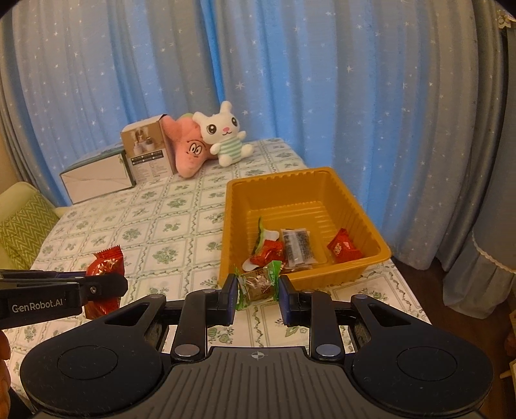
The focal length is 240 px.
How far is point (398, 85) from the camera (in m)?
0.720
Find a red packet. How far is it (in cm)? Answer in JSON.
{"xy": [342, 249], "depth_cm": 33.2}
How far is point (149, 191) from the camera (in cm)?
65.7
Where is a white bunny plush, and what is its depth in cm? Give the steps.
Location: (219, 130)
Edges: (205, 142), (239, 125)
Size in pixels = √((239 - 205)² + (142 - 125)²) = 38 px
Real size ≈ 11.1 cm
Distance = focal length × real size / size in pixels = 240 × 11.1 / 38 = 70.1 cm
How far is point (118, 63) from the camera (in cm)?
76.6
